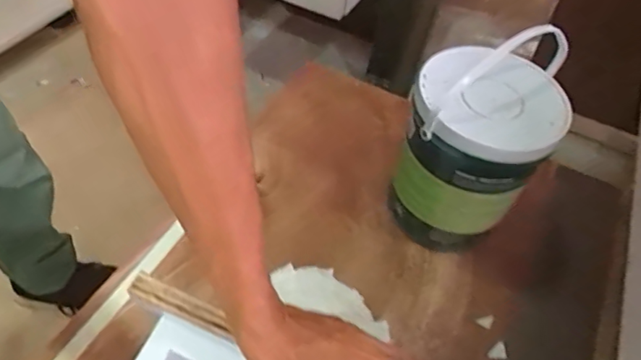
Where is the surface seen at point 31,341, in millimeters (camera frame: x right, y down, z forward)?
(-530, 296, 904)

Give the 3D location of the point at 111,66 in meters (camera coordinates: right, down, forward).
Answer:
(-0.098, -0.053, 0.231)

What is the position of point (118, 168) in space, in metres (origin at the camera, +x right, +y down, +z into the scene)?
(-0.568, -0.032, 1.386)

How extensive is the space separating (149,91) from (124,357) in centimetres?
42.4

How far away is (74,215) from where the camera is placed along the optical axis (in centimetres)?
136.7

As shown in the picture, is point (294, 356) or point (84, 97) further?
point (84, 97)

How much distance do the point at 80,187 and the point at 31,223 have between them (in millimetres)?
729

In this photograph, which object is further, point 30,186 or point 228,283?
point 30,186

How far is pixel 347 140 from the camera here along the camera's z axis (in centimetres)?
88.0

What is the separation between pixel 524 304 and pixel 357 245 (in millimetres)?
233

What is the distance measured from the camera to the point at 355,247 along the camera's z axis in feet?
2.176

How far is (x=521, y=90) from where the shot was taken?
2.016ft

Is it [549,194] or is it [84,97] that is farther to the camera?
[84,97]

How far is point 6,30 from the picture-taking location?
64.06 inches

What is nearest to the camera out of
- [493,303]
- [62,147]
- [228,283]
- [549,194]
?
[228,283]

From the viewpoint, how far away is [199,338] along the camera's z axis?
42.4 centimetres

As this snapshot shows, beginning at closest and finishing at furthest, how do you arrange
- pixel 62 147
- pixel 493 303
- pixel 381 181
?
pixel 493 303, pixel 381 181, pixel 62 147

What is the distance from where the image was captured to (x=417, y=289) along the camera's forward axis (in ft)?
2.124

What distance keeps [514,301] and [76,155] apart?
1.226 metres

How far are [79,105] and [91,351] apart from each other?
40.57 inches

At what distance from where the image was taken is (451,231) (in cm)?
65.8

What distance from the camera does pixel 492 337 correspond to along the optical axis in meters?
0.627

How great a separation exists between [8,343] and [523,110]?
3.119ft
